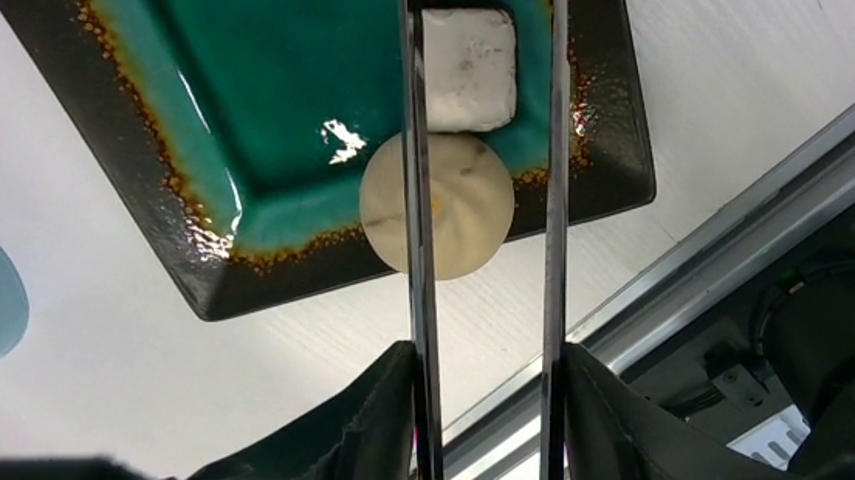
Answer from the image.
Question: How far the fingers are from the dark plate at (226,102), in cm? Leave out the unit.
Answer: 16.3

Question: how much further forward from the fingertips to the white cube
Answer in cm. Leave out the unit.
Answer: 10.7

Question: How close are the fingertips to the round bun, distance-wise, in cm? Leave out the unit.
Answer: 8.1

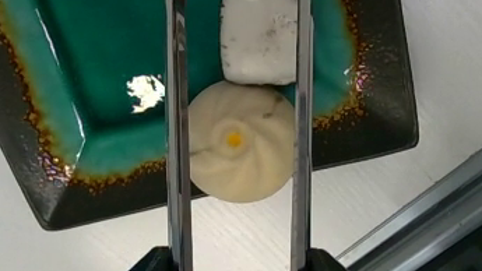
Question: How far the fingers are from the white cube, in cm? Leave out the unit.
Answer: 12.6

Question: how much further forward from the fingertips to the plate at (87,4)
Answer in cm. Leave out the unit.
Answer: 15.7

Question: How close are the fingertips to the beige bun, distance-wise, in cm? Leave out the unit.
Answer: 10.2

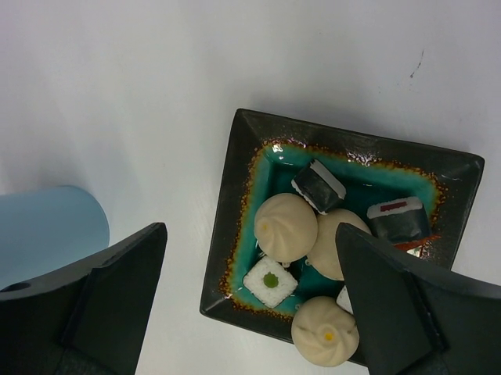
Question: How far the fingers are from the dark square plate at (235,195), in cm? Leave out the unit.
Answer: 14.0

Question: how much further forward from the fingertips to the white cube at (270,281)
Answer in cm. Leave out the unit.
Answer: 3.6

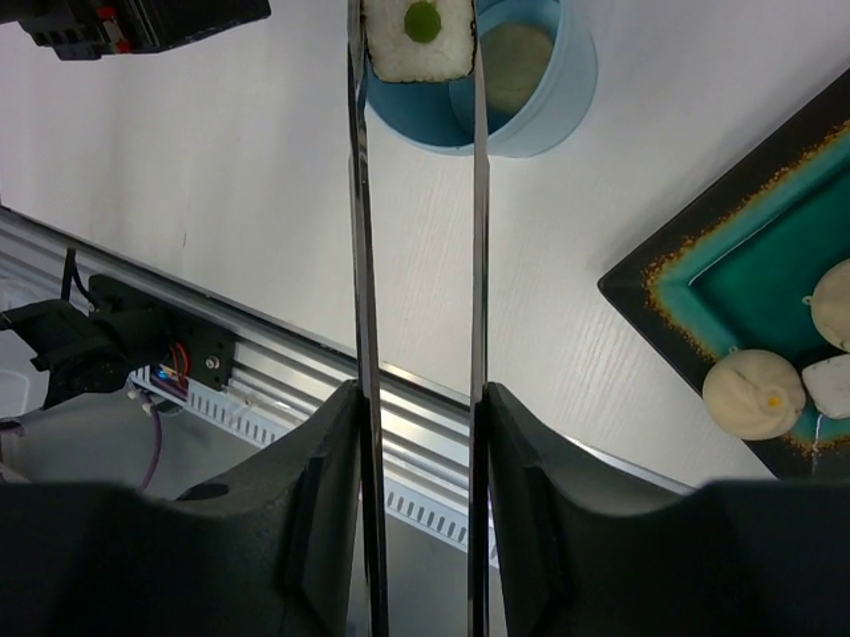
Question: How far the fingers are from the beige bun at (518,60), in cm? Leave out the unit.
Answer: 27.7

